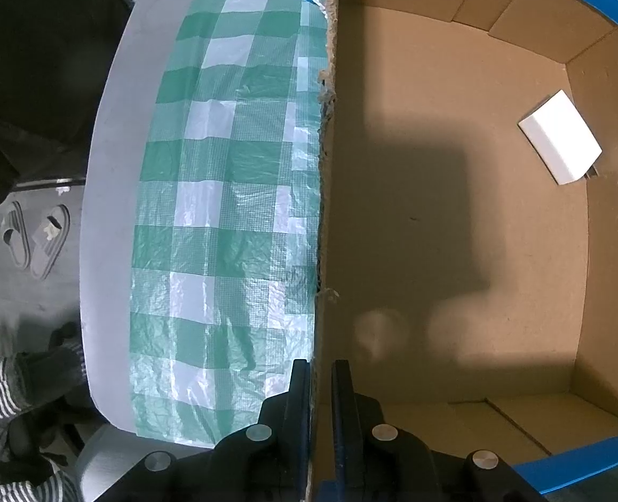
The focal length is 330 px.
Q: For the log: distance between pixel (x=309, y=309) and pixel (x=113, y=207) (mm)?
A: 156 mm
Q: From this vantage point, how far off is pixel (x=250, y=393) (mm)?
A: 197 mm
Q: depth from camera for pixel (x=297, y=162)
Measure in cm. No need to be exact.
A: 20 cm
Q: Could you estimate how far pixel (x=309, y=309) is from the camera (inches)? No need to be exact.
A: 8 in
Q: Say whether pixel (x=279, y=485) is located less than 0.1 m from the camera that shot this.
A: Yes
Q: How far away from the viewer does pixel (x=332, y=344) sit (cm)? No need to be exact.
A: 20 cm
